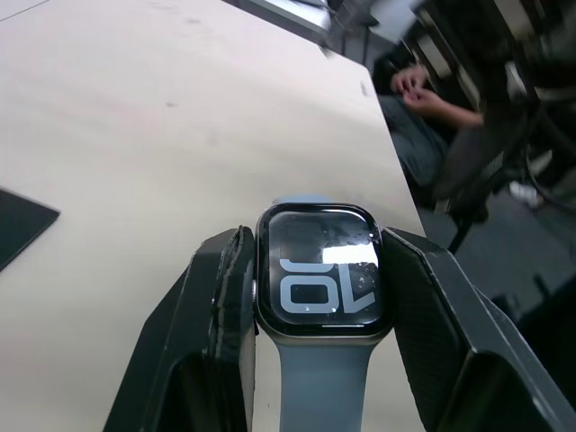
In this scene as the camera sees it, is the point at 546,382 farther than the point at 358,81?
No

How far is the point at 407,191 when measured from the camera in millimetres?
354

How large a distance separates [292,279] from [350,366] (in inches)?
0.98

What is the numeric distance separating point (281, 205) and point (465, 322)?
0.06 m

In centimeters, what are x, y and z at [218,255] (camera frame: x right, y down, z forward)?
(-1.5, 0.9, 8.0)

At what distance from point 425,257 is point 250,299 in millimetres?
39

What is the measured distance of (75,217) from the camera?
0.19 metres

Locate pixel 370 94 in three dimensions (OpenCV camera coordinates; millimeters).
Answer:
(141, -197, 574)

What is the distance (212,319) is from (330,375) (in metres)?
0.04

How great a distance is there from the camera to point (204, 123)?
0.975 feet

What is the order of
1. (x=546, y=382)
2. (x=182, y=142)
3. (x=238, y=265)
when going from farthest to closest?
(x=182, y=142)
(x=238, y=265)
(x=546, y=382)

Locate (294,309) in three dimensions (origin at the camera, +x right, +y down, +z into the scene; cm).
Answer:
(0.2, 2.2, 8.1)

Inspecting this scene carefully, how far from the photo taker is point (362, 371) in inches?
3.31

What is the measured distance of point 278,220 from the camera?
9.7 cm

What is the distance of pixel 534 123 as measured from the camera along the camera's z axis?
0.497ft

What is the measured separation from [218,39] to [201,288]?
45.1 cm

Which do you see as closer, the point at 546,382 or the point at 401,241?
the point at 546,382

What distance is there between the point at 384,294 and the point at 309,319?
20mm

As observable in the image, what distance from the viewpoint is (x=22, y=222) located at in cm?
17.0

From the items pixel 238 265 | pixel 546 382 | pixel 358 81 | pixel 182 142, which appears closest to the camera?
pixel 546 382

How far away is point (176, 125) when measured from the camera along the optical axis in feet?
0.92

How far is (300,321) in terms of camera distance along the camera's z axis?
0.08 m
